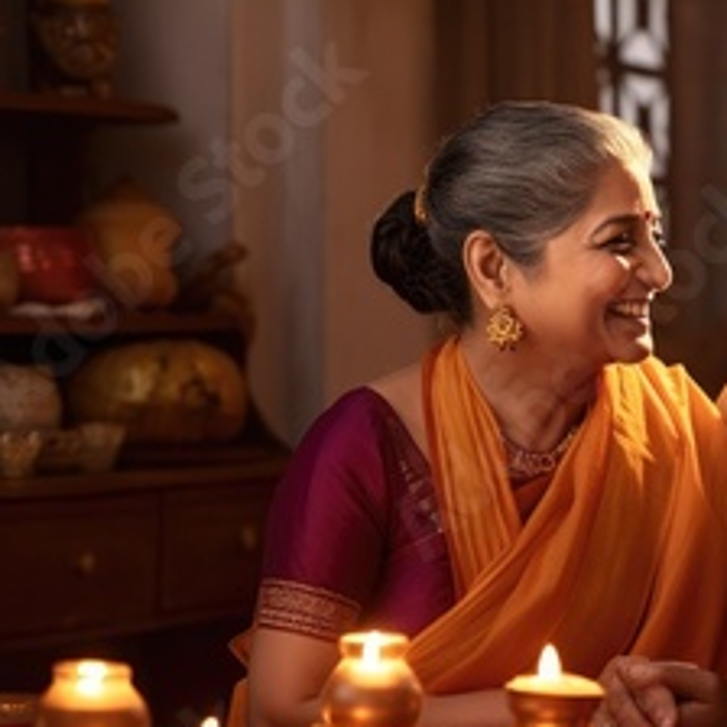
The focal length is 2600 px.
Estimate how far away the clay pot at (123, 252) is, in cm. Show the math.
Edges: (130, 180), (130, 308)
True span ≈ 22.1 cm
Span in pixels = 308 - 180 = 128 px
Distance from the camera = focal length · true span / span in pixels = 2600 · 22.1 / 128 = 448.9 cm
